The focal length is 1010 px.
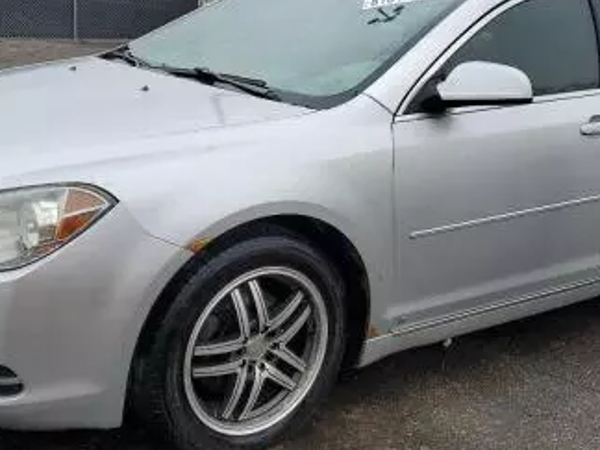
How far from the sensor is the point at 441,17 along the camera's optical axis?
3.62m

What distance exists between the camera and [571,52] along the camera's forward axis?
3.99m

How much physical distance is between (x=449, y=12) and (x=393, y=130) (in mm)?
624

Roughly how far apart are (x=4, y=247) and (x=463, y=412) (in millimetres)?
1758

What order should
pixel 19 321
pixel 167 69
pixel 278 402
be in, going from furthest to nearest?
pixel 167 69, pixel 278 402, pixel 19 321

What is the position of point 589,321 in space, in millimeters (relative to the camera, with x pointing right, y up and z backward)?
(1337, -444, -4598)

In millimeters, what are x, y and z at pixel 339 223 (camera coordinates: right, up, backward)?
(126, 6, -3170)

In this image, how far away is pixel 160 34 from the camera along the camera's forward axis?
4.40m

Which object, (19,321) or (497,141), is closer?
(19,321)

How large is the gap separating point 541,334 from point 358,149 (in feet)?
5.39

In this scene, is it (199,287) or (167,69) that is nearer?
(199,287)

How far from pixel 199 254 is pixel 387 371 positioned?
1.32 metres

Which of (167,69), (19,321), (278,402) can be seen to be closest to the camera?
(19,321)

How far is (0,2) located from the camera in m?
18.7

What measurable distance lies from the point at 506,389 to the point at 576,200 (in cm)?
78

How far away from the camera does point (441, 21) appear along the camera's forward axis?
3598 mm

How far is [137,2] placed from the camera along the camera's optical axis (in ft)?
67.7

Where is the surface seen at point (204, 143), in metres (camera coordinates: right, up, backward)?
(-0.28, 0.24, -2.98)

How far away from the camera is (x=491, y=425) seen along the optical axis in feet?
11.5

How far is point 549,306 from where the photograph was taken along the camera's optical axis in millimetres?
3985

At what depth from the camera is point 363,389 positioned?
3.77 m

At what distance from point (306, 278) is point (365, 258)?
0.23 meters

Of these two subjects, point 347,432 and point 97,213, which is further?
point 347,432
